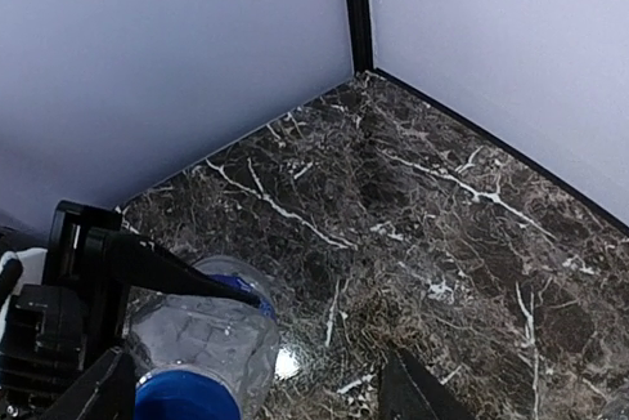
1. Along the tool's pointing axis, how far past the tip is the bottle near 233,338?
Around 4.9 centimetres to go.
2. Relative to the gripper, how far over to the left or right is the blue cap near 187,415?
Probably 1.8 centimetres to the left.
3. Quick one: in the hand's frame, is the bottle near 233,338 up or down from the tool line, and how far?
It's 4.5 centimetres down in the gripper's frame.
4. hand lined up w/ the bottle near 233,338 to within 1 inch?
no
